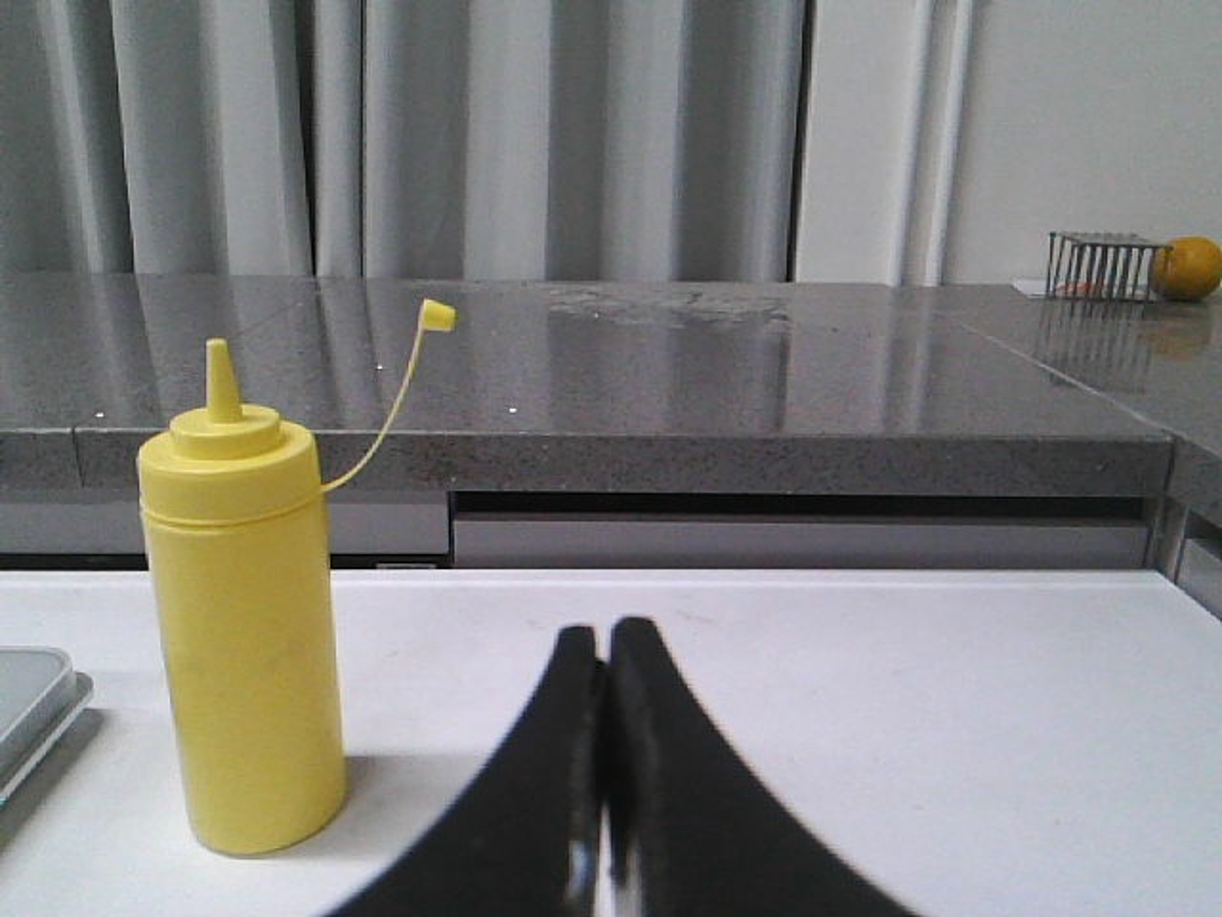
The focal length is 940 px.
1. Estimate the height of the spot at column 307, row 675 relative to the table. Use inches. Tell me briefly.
Its height is 2.9 inches.
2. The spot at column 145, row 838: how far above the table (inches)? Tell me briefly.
It's 0.0 inches up.
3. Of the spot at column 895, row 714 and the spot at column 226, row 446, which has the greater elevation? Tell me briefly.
It's the spot at column 226, row 446.
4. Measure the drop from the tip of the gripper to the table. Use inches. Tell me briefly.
The drop is 8.1 inches.
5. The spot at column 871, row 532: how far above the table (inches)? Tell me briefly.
It's 0.9 inches up.
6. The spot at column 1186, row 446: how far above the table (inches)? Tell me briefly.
Its height is 3.6 inches.
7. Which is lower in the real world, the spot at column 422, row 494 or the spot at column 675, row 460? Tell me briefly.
It's the spot at column 422, row 494.
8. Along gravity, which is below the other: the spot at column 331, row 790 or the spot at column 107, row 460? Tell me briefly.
It's the spot at column 331, row 790.
